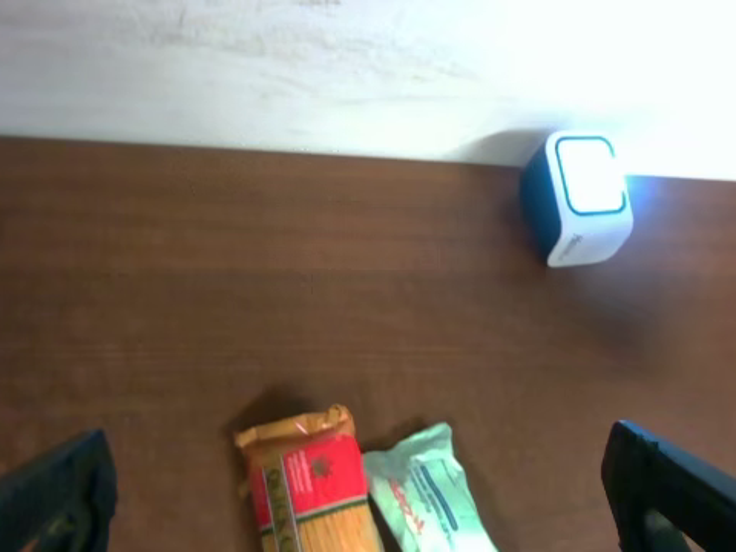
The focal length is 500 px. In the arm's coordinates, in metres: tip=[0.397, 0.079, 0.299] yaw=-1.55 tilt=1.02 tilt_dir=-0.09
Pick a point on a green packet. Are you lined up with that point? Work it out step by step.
Green packet: at (416, 476)
Where the gripper would land, going straight down: (282, 549)
Gap right in the picture ~ 0.092 m
Gap up in the picture ~ 0.049 m
Picture right, in the arm's axes = (cos(yaw), sin(yaw)) = (cos(-1.55), sin(-1.55)) = (0.021, -1.000)
Picture up, in the arm's axes = (-sin(yaw), cos(yaw)) = (1.000, 0.021)
Move = gap right * picture right + gap up * picture up = 0.092 * (0.021, -1.000) + 0.049 * (1.000, 0.021) = (0.051, -0.091) m
New position = tip + move = (0.397, 0.079) + (0.051, -0.091) = (0.448, -0.012) m
Length of the move = sqrt(0.051**2 + (-0.091)**2) = 0.104 m
Lined up (within 0.02 m)? 0.104 >= 0.02, so no
